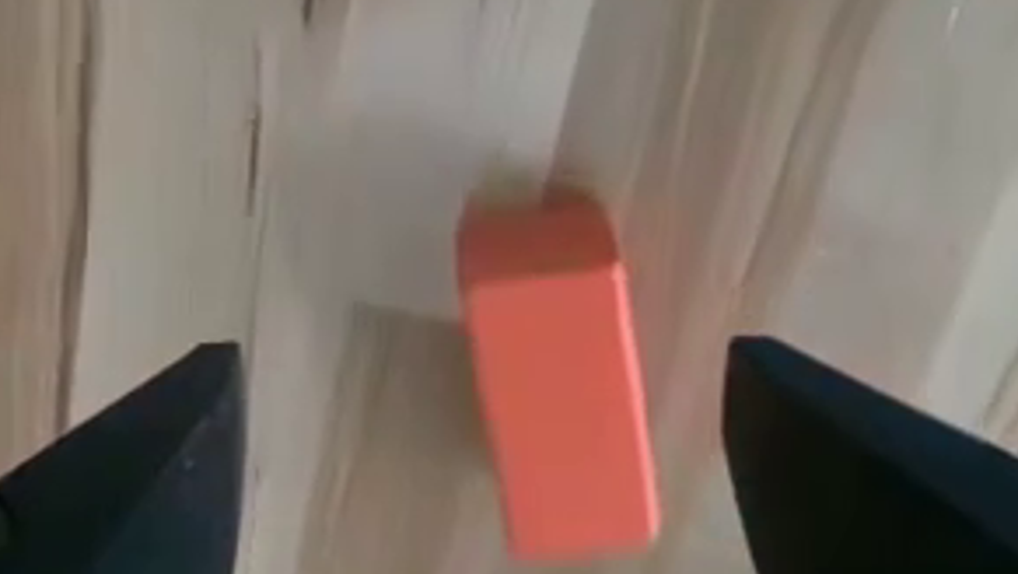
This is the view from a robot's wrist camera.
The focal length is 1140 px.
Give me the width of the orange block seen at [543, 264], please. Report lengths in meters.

Something like 0.029 meters.

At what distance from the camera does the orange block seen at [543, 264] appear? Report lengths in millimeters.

Roughly 204 millimeters from the viewpoint.

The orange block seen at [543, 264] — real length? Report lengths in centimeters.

Probably 6.8 centimeters.

